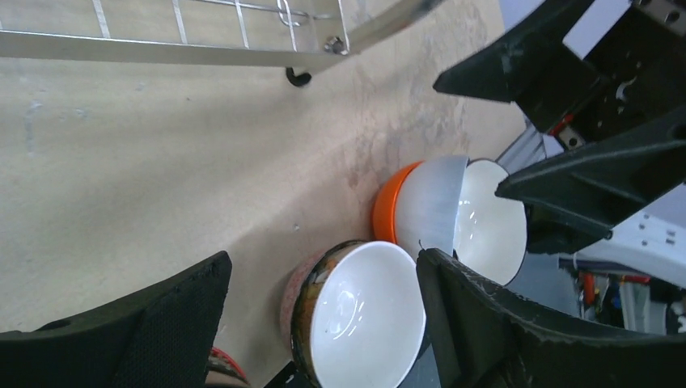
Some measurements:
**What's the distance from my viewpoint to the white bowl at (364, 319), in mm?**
Close to 307 mm.

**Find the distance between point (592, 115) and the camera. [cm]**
About 22.8 cm from the camera.

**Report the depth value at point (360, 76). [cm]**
It's about 35.4 cm away.

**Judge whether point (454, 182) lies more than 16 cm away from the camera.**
Yes.

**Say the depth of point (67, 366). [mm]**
Roughly 64 mm from the viewpoint.

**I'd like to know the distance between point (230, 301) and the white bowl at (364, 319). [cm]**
Straight line: 11.7 cm.

